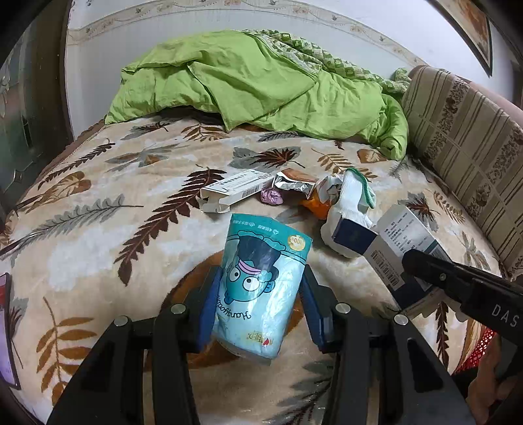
The teal tissue pack is approximately 4 cm in width.
